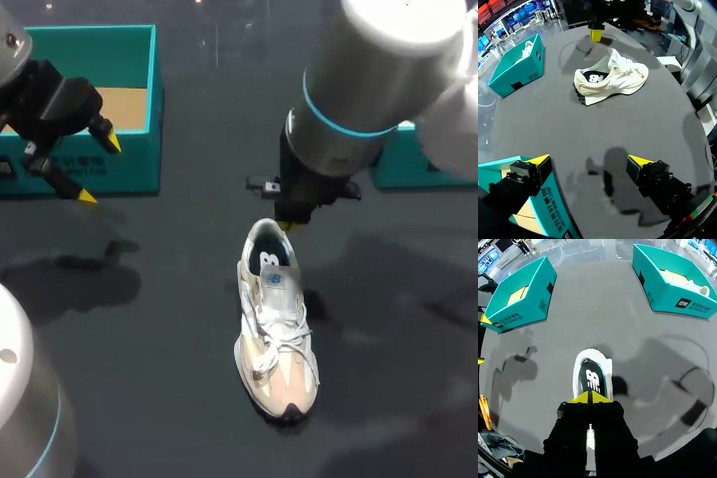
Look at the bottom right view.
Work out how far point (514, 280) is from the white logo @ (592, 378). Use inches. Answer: roughly 26.3 in
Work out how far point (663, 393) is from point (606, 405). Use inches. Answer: roughly 10.9 in
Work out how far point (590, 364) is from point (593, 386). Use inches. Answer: roughly 2.0 in
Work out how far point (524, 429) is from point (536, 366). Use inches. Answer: roughly 11.4 in
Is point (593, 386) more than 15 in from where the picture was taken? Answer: Nope.
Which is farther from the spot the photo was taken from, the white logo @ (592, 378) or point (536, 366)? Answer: That's point (536, 366).
